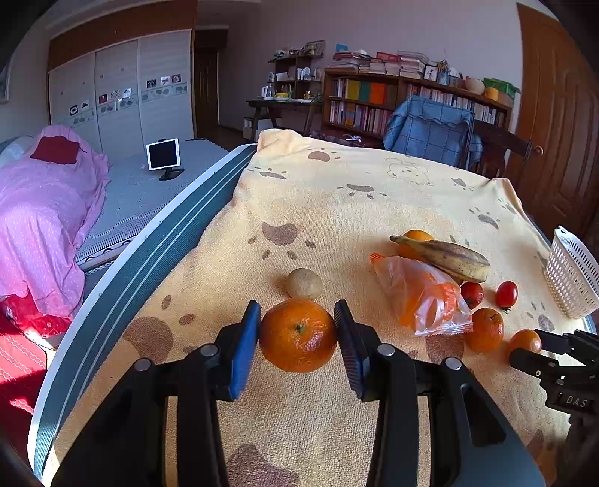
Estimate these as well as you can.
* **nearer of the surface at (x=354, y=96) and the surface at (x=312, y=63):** surface at (x=354, y=96)
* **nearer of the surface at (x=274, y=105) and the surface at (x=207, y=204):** surface at (x=207, y=204)
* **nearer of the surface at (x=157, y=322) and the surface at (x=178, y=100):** surface at (x=157, y=322)
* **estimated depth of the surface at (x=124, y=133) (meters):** 2.3
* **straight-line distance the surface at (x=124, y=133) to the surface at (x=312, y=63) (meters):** 2.7
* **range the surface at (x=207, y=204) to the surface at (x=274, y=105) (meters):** 2.3
